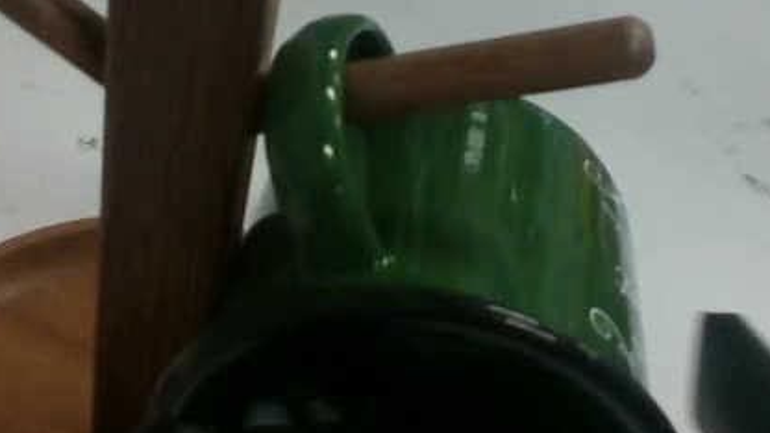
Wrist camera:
Q: What's the biggest dimension of the low peg in cm? A rough figure will do. Tell me briefly.
A: 5 centimeters, roughly.
Q: Now find how far the low peg at (502, 73) is from the green mug at (495, 206). Give it in cm. A rough figure will do. Tell me briefly.
A: I get 3 centimeters.
Q: Range to the wooden mug tree in cm? A rough figure will do. Tell me briefly.
A: Somewhere near 17 centimeters.
